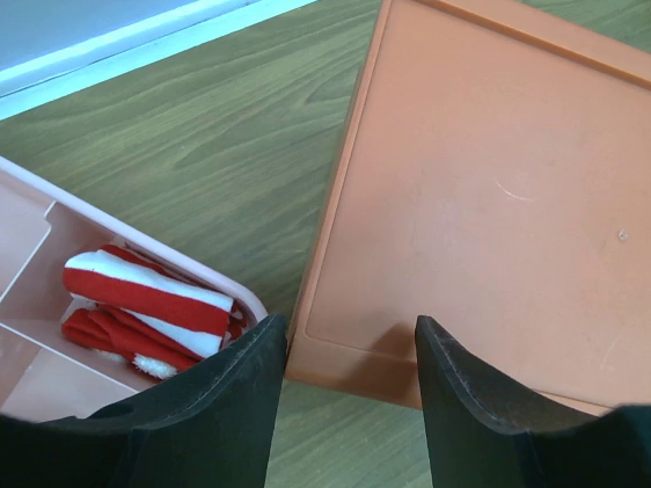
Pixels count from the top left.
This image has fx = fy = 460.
Are my finger tips less than 90 mm off from the pink tray at (51, 378)? Write 1 for yes and 0 for no. 0
